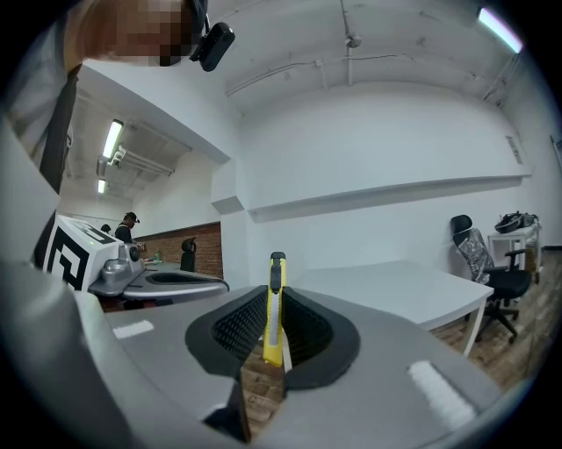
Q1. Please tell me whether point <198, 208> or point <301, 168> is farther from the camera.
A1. point <198, 208>

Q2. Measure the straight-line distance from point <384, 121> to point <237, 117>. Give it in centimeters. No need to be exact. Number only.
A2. 199

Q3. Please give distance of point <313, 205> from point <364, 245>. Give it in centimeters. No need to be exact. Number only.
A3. 67

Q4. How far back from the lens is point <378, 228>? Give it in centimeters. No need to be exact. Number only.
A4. 114

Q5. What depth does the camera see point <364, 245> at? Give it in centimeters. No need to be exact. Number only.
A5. 118

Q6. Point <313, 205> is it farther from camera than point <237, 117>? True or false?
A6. false

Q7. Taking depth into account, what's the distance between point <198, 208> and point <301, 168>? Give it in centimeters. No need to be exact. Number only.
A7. 166

